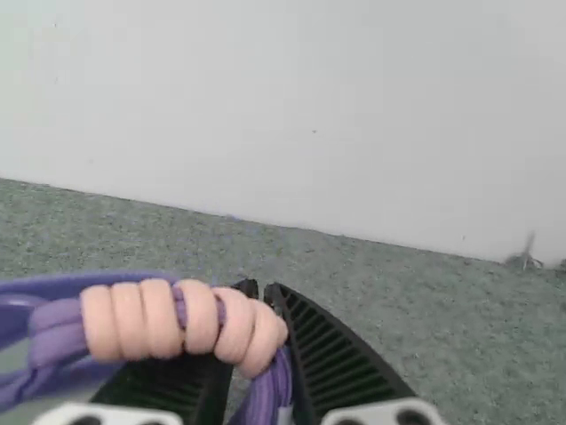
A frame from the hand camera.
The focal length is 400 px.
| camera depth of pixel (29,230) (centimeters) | 41.4 |
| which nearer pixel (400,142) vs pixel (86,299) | pixel (86,299) |
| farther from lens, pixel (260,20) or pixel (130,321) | pixel (260,20) |
